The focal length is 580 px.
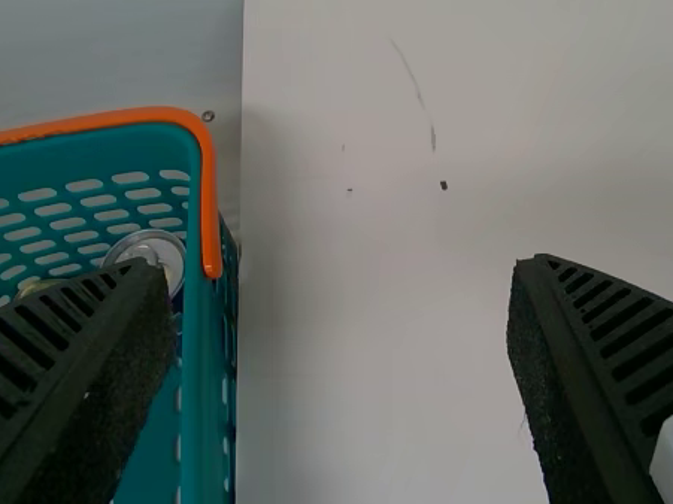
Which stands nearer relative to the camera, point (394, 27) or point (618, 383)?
point (618, 383)

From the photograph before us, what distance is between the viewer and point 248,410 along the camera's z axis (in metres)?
0.319

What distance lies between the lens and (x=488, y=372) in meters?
0.304

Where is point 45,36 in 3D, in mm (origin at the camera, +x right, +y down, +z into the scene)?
(-251, -187, 509)

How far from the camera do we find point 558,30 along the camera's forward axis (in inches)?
15.07

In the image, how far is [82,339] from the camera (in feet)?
0.315

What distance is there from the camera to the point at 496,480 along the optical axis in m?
0.283

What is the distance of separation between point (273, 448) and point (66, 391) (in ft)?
0.779

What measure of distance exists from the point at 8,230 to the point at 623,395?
455mm

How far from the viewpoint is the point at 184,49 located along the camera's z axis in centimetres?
53.2

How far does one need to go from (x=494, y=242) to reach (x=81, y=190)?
0.919 ft

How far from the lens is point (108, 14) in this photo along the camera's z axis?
492mm

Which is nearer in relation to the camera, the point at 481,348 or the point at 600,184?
the point at 481,348

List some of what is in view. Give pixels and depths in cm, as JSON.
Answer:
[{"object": "teal basket", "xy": [208, 439], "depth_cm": 25.9}]

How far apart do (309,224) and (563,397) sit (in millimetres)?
283

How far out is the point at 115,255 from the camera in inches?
14.09

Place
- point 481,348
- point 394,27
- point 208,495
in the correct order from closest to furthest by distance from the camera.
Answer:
1. point 208,495
2. point 481,348
3. point 394,27

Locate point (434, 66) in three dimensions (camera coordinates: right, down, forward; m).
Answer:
(0.068, -0.127, 0.388)
